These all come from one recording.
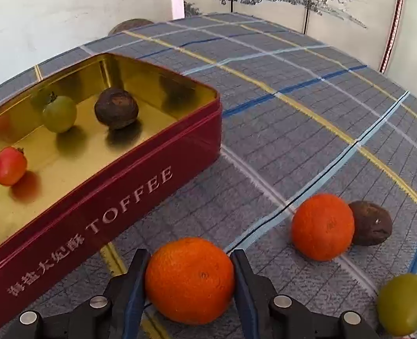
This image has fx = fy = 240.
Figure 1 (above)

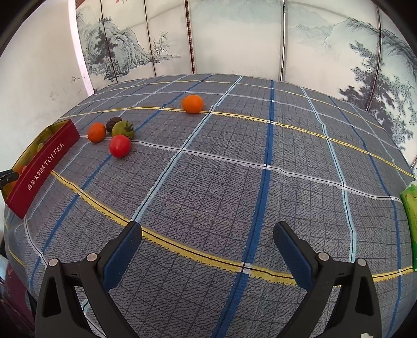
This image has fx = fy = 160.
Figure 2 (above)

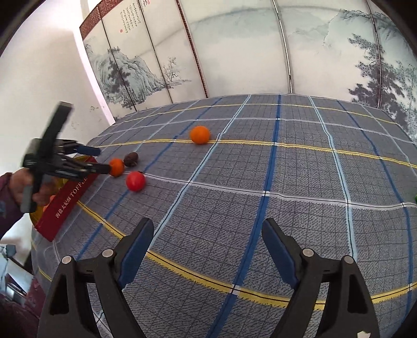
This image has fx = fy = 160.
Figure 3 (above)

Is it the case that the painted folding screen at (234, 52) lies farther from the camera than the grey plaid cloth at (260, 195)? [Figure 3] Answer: Yep
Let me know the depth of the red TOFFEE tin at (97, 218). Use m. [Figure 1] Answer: 0.11 meters
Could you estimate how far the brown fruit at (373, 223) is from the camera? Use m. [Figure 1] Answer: 0.12 meters
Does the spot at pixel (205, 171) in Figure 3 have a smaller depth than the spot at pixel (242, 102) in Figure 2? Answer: Yep
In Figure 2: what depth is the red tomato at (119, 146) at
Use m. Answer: 0.18 meters
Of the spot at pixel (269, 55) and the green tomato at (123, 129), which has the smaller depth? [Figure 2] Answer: The green tomato at (123, 129)
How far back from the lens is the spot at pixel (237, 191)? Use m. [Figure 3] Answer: 0.19 meters
